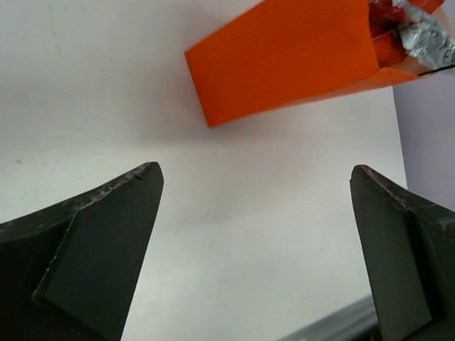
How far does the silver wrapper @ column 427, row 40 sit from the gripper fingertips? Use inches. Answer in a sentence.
The separation between the fingertips and the silver wrapper @ column 427, row 40 measures 11.4 in.
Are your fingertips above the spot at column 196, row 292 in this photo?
Yes.
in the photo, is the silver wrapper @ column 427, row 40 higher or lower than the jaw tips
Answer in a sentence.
In the photo, the silver wrapper @ column 427, row 40 appears higher than the jaw tips.
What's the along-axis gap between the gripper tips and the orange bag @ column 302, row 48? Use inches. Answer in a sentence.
The along-axis distance from the fingertips to the orange bag @ column 302, row 48 works out to 7.7 in.
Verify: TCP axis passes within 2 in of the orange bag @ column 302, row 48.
No.
